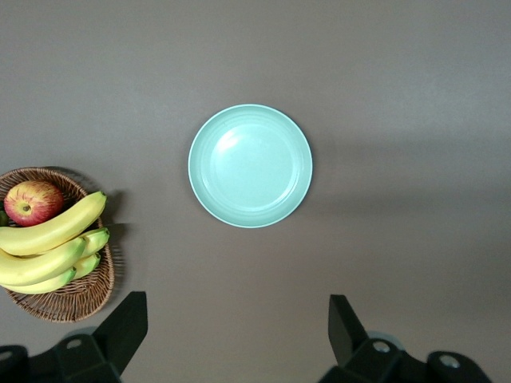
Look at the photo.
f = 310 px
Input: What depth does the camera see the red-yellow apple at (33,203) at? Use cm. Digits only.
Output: 46
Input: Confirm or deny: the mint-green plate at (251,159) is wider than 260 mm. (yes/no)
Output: No.
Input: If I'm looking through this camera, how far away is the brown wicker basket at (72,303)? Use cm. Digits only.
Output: 56
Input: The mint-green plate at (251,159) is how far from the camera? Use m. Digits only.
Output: 0.51
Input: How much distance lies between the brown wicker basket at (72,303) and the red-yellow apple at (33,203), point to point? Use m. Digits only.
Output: 0.21
